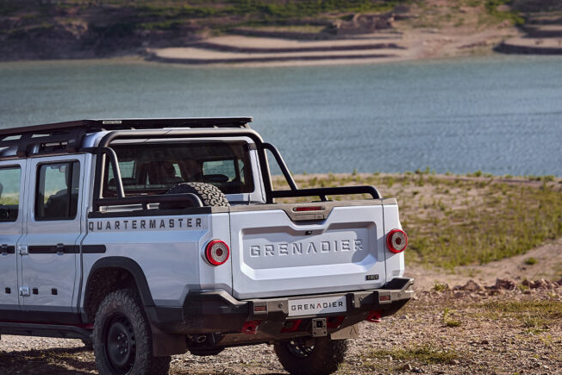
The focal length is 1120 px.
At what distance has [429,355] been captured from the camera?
1089cm

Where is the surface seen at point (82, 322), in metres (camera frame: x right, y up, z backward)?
(-1.72, -1.17, -9.72)

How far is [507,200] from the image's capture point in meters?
30.7

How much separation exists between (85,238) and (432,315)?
576cm

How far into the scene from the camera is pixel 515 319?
13275 millimetres

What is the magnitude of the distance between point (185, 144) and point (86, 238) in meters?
1.43

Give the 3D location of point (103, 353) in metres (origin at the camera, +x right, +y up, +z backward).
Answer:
(-1.49, -1.40, -9.45)

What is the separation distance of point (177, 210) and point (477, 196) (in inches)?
943

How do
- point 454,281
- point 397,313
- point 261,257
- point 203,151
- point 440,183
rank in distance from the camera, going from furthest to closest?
point 440,183 > point 454,281 > point 397,313 > point 203,151 > point 261,257

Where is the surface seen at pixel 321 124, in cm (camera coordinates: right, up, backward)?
(263, 404, -7207)

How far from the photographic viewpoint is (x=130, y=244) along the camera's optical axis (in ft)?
29.4

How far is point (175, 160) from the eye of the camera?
1027 cm

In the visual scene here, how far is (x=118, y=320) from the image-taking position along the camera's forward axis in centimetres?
935

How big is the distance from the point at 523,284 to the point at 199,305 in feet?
32.4

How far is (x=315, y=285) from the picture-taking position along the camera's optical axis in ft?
29.8

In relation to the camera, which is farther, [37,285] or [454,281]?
[454,281]

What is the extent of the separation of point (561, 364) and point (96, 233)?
4.33m

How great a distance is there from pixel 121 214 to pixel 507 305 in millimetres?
7253

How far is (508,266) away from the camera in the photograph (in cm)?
2208

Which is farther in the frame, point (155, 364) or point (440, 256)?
point (440, 256)

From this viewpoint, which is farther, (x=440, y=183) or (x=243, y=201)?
(x=440, y=183)

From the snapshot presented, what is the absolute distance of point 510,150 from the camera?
2122 inches

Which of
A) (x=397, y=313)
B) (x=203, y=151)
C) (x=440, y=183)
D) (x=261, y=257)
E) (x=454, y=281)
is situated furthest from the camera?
(x=440, y=183)
